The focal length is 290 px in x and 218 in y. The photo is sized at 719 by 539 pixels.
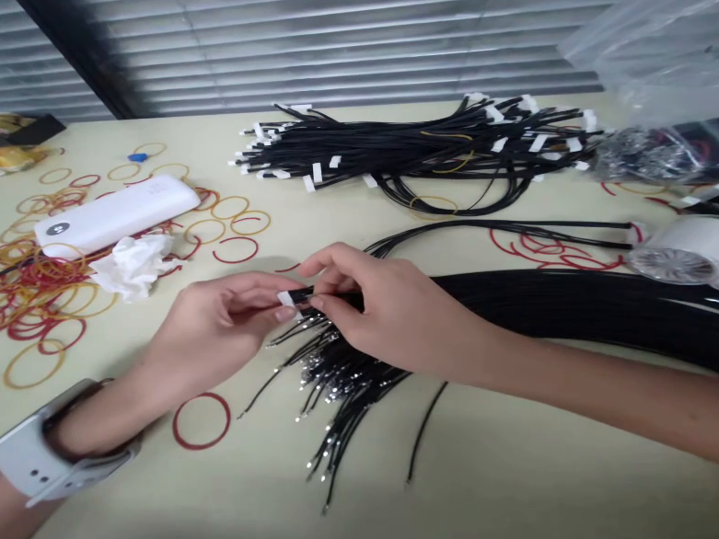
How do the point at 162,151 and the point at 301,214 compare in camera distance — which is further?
the point at 162,151

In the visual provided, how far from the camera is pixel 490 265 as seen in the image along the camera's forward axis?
25.1cm

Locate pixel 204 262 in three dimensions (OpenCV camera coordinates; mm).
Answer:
(-142, -8, 244)

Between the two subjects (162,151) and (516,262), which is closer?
(516,262)

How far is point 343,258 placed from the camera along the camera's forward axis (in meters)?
0.171

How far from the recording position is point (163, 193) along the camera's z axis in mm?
249

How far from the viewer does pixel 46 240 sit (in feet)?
0.703

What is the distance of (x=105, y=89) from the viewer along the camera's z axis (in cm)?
34.2

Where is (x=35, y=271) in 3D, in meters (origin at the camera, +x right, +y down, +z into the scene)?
(-0.297, 0.005, 0.220)

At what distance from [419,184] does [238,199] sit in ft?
0.637

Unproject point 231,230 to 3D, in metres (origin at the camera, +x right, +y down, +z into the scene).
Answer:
(-0.126, -0.050, 0.264)

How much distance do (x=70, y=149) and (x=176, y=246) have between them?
13.49 inches

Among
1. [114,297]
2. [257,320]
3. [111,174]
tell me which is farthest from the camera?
[111,174]

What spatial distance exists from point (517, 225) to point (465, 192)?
63 mm

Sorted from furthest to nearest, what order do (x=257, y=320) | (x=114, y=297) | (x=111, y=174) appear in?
(x=111, y=174)
(x=114, y=297)
(x=257, y=320)

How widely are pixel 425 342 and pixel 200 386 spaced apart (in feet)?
0.389

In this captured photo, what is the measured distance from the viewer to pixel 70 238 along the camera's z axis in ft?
0.713

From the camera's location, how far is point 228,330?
16.3cm

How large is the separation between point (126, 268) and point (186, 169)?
212mm

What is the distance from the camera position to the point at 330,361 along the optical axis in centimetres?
19.9

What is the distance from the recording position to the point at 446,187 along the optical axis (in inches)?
12.06

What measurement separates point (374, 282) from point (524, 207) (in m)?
0.213
